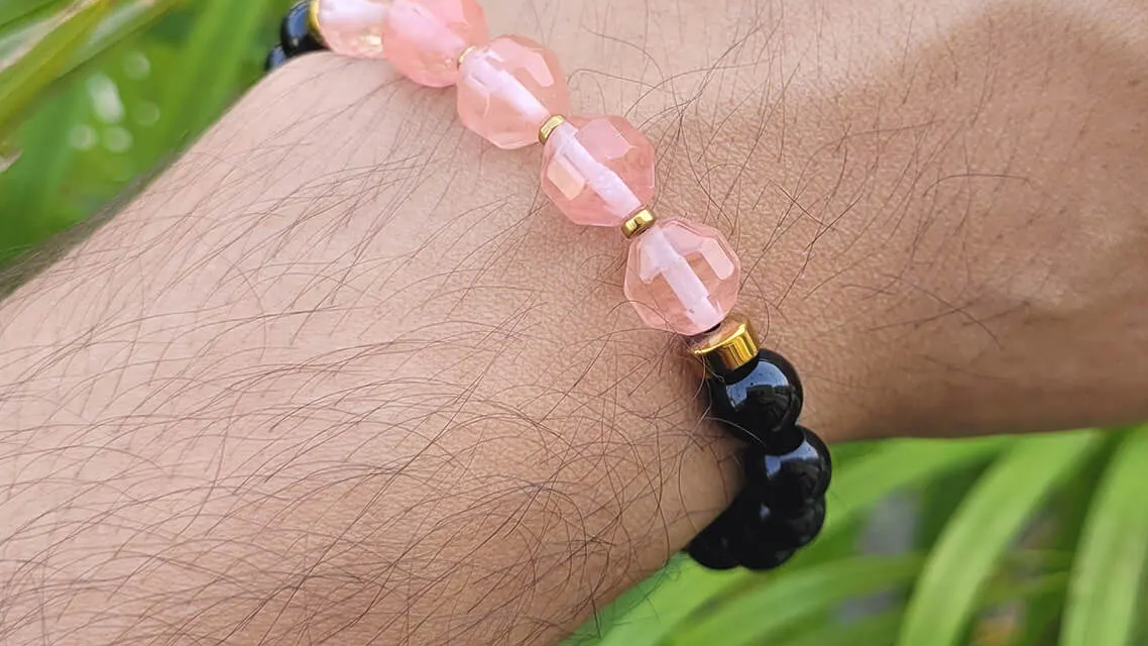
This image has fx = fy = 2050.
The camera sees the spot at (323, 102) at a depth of 0.206 meters.
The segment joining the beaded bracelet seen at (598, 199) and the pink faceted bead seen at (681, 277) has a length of 0.011 meters.
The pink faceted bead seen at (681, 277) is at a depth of 0.189 meters.
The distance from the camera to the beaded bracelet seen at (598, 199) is 0.192 meters.
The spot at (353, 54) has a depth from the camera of 0.208 meters.
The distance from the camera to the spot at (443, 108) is 0.205 meters.
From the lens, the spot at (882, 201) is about 0.204 meters away.
